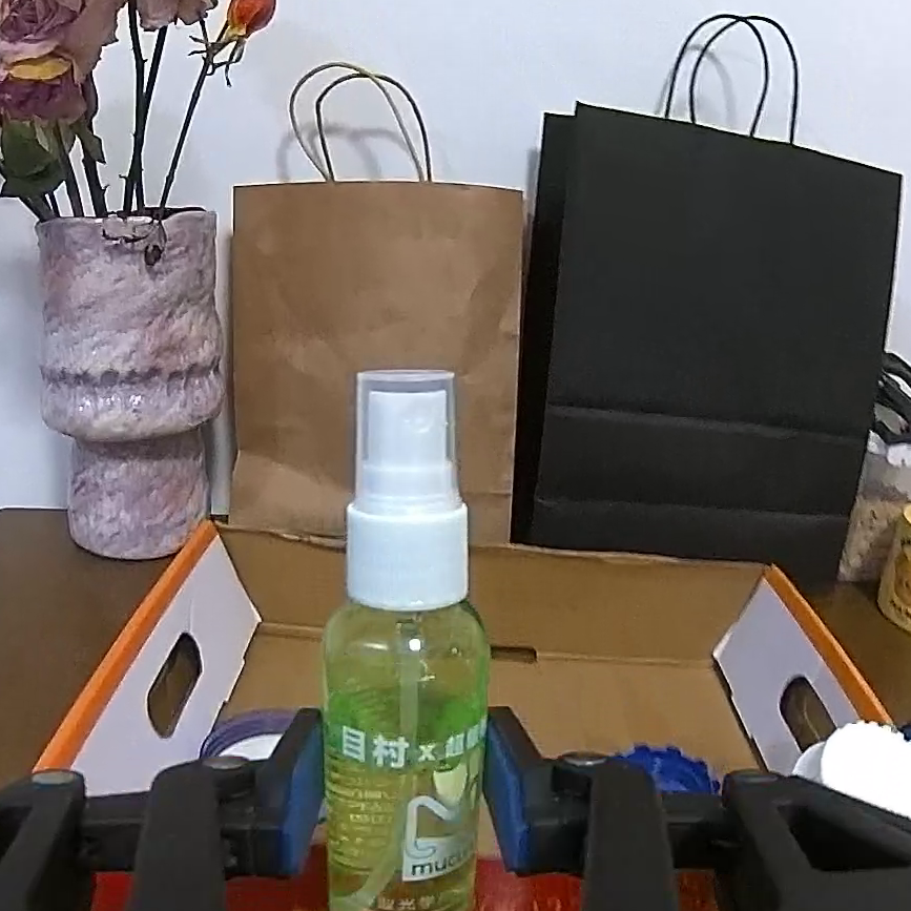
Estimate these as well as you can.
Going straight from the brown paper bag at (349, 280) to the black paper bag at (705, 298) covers 24.1 cm.
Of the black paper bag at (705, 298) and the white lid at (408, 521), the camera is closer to the white lid.
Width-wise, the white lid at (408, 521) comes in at 1.7 cm.
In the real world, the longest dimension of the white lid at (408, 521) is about 4.0 cm.
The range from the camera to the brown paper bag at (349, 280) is 51.9 cm.
